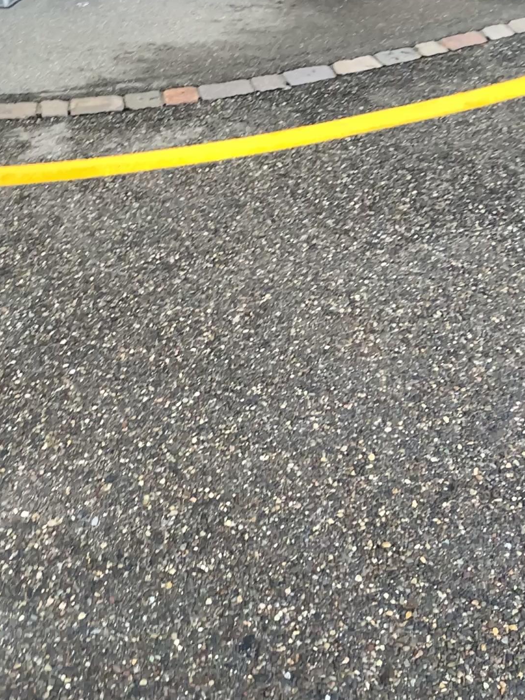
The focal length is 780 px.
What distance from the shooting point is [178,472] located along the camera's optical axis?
6.15 feet

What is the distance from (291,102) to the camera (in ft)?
11.5

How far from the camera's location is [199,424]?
6.54 ft

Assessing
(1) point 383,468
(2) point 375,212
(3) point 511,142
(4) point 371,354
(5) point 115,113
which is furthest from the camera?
(5) point 115,113

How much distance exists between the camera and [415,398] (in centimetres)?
205

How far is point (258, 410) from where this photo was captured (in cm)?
203

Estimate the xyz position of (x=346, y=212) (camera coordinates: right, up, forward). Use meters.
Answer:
(0.30, 0.49, 2.76)

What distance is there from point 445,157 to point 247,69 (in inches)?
49.6

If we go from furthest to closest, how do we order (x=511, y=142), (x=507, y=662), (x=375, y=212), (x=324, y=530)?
(x=511, y=142) > (x=375, y=212) > (x=324, y=530) > (x=507, y=662)

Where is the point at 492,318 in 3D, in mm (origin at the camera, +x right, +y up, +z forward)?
(677, 94, 2297)

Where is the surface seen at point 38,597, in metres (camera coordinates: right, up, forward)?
(-0.46, -0.51, 1.63)

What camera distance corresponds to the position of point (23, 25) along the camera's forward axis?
4.43m

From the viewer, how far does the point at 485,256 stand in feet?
8.33

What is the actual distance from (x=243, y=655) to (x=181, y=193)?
71.2 inches

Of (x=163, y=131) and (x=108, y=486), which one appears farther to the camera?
(x=163, y=131)

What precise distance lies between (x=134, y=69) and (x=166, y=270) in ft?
5.86

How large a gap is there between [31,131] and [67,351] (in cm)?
153

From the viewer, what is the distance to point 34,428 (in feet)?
6.55

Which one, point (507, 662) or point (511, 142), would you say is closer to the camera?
point (507, 662)

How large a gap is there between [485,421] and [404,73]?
7.60ft

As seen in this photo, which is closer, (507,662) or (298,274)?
(507,662)

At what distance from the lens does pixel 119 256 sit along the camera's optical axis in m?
2.57

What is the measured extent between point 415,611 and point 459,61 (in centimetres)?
305
